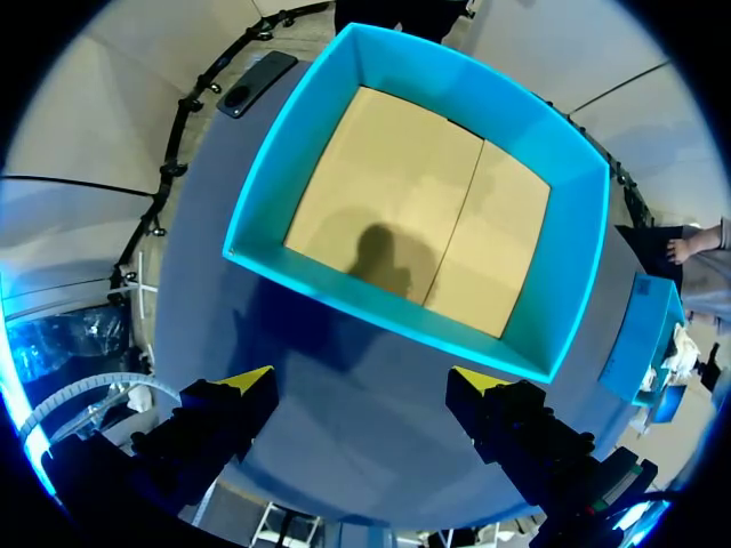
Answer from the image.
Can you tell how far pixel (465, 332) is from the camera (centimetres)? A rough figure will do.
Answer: It's about 27 centimetres away.
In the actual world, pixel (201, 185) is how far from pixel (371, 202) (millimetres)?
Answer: About 289 millimetres.
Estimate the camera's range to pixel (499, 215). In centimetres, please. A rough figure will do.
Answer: Maybe 31 centimetres.
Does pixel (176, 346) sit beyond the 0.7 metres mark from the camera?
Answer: No
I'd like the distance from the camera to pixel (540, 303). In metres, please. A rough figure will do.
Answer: About 0.27 metres from the camera.
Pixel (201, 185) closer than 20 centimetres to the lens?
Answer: No
